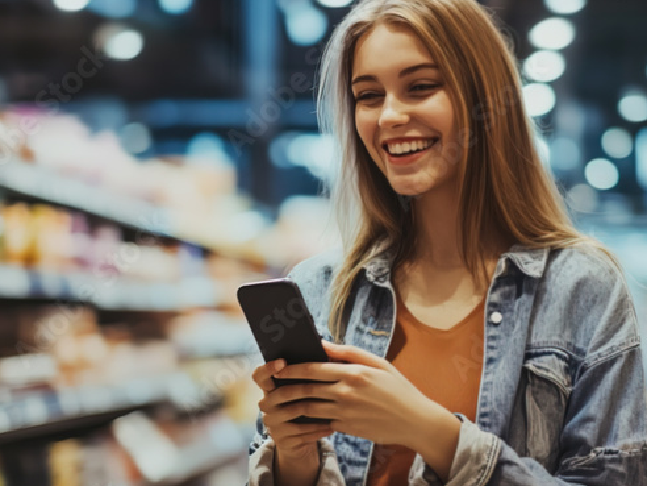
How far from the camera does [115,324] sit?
5315mm

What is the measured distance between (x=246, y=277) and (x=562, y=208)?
627cm

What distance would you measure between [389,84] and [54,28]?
11.8m

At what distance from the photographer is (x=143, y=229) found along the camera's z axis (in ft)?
17.4

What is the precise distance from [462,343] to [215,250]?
5.60 metres

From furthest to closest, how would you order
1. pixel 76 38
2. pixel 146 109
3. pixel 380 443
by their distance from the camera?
pixel 146 109 → pixel 76 38 → pixel 380 443

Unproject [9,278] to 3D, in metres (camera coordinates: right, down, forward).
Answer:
(-1.16, 0.13, 3.54)

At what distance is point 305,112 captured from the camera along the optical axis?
53.6ft

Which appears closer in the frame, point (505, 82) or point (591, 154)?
point (505, 82)

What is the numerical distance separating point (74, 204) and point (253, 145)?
30.9 ft

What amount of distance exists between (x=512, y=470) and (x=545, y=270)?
317 millimetres

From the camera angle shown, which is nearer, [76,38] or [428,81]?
[428,81]

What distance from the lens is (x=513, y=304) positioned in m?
1.28

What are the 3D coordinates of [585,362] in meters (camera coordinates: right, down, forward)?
(0.34, 0.15, 1.19)

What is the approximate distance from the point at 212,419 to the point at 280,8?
6238 mm

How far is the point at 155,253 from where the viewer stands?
5507 mm

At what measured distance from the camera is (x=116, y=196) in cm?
488

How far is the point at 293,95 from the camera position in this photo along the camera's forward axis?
48.2 feet

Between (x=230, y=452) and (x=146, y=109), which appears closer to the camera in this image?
(x=230, y=452)

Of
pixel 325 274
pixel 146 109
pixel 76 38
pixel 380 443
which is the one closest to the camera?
pixel 380 443

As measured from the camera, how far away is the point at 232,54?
490 inches

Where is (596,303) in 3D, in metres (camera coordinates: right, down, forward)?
(0.37, 0.08, 1.23)

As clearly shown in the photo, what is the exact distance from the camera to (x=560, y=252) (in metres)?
1.30
